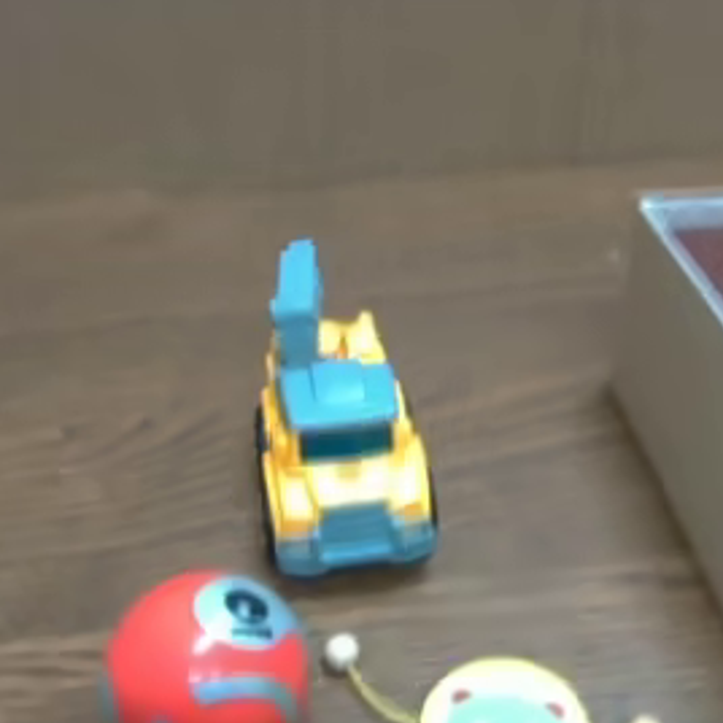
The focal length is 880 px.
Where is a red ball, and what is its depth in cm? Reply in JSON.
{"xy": [209, 646], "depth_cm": 23.2}
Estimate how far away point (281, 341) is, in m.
0.317
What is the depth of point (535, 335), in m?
0.452
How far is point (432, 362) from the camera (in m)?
0.432
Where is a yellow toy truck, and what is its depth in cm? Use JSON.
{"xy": [346, 486], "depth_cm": 29.8}
